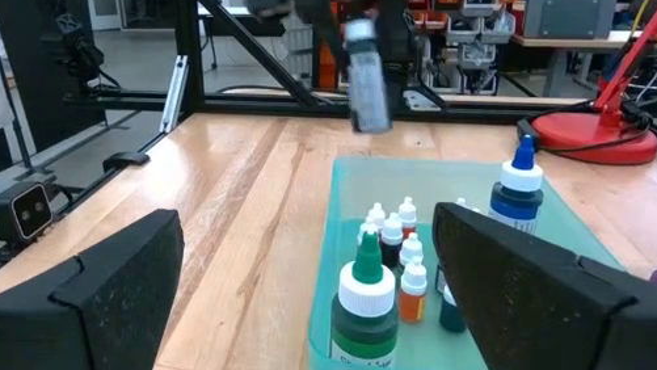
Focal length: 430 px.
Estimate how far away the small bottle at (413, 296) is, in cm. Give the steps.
Physical size ≈ 4.3 cm
Edges: (413, 260), (413, 322)
Apparent size = 322 - 260 = 62 px
Depth = focal length · physical size / apparent size = 430 · 4.3 / 62 = 29.8 cm
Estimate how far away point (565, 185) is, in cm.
49.3
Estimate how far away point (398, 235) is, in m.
0.348
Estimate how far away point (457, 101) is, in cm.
76.1
